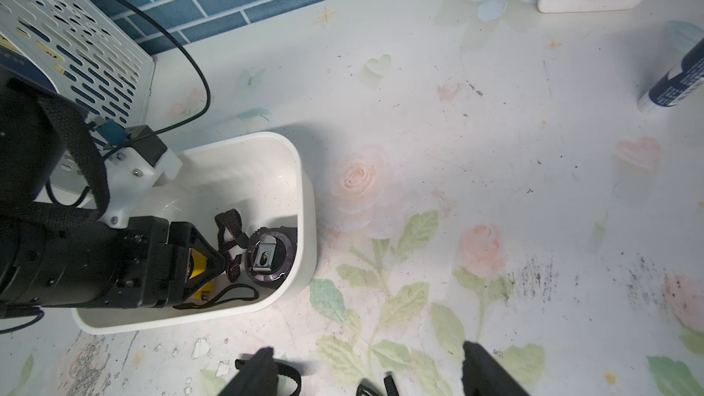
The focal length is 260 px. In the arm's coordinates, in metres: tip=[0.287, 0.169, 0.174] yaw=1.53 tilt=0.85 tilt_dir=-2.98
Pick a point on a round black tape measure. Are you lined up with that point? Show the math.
Round black tape measure: pixel (271, 258)
Going straight down, the gripper lands at: (402, 330)
Error right in the image ≈ -0.122 m
Error up in the image ≈ 0.059 m
Image right, in the arm's axes = (cos(yaw), sin(yaw)) = (cos(1.53), sin(1.53)) = (0.041, 0.999)
Image up, in the arm's axes = (-sin(yaw), cos(yaw)) = (-0.999, 0.041)
Move = error right × image right + error up × image up = -0.122 × (0.041, 0.999) + 0.059 × (-0.999, 0.041) = (-0.064, -0.119) m
Target = tip + move = (0.287, 0.169) + (-0.064, -0.119) = (0.223, 0.050) m
Length of the move = √((-0.064)² + (-0.119)²) = 0.135 m
Lined up (within 0.02 m)? 0.135 ≥ 0.02, so no
